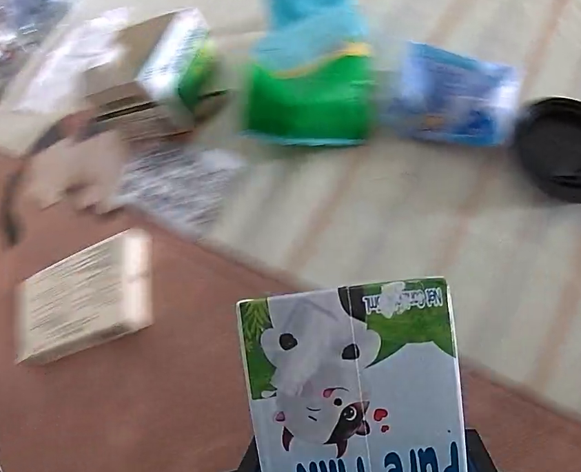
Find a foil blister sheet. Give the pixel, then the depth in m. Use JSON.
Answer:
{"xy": [176, 185], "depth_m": 0.327}

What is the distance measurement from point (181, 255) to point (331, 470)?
234 mm

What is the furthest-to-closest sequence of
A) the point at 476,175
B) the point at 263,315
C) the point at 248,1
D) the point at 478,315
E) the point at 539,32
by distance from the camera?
the point at 248,1, the point at 539,32, the point at 476,175, the point at 478,315, the point at 263,315

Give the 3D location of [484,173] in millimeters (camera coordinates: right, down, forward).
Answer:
(122, -45, 255)

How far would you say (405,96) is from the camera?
26.6cm

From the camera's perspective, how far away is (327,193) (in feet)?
0.926

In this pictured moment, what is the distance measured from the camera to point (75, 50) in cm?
51.7

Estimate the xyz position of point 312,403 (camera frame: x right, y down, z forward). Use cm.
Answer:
(0.4, 3.7, 8.9)

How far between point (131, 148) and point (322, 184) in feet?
0.634

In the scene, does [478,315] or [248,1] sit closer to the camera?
[478,315]

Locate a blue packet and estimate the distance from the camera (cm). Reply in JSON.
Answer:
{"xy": [453, 96], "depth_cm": 25.6}

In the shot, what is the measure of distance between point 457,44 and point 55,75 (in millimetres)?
508

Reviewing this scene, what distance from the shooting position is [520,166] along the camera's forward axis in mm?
248

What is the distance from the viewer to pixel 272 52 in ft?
0.982

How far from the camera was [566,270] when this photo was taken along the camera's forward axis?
0.701 ft

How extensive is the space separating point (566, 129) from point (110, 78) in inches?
13.13

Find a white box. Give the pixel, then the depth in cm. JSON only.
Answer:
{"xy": [83, 298], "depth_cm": 29.2}

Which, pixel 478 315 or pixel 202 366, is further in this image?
pixel 202 366

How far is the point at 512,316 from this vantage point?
0.699 feet

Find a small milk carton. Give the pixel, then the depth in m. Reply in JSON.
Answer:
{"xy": [362, 447], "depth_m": 0.083}

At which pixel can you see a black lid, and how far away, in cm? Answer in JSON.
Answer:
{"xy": [573, 148], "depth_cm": 23.5}

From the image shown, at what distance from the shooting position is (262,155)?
313 mm
